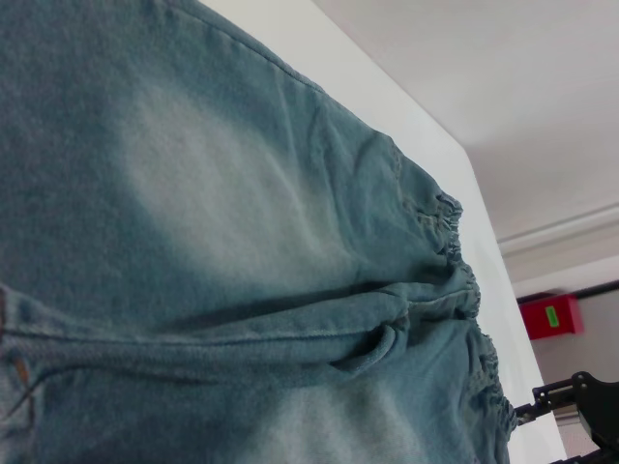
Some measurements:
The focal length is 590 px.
[INFO] estimated depth of pixel (510, 72): 69.2 cm
[INFO] pixel (464, 206) camera range: 75.4 cm
[INFO] nearest pick (the waist near (463, 291), pixel (553, 67)): The waist near (463, 291)
